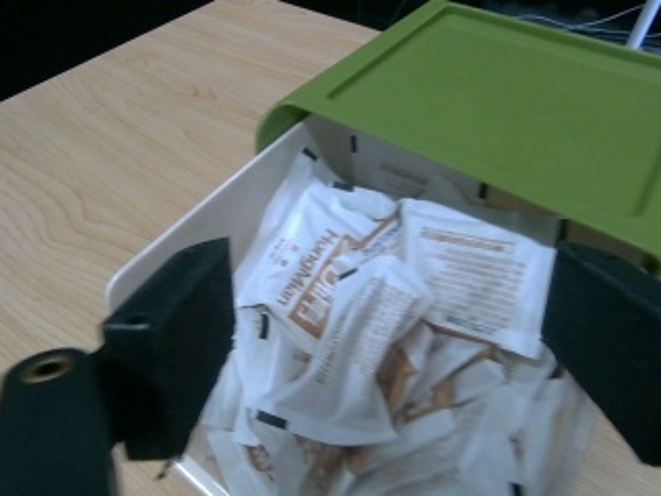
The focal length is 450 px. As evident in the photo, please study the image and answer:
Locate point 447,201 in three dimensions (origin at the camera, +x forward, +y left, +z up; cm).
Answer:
(18.2, -4.8, 1.9)

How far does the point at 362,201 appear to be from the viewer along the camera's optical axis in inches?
7.72

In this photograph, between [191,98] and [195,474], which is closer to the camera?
[195,474]

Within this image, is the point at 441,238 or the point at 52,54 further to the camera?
the point at 52,54

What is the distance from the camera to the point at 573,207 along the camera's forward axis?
0.131 metres

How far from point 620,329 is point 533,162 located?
8.9 centimetres

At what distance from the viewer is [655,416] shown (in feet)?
0.223

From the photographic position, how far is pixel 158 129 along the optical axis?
383mm

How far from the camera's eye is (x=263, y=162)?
0.172 metres

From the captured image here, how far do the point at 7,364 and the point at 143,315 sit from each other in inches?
9.35

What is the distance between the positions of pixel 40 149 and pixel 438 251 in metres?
0.352

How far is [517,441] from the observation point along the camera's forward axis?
12.9 cm

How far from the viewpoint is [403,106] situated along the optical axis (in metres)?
0.174

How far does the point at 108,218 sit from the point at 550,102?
0.929 feet

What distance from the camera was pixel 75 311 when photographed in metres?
0.268

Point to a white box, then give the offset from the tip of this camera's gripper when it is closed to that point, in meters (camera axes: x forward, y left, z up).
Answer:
(207,222), offset (0.051, 0.056, 0.016)

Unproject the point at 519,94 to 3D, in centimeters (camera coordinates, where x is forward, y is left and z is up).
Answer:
(17.9, -7.7, 6.2)
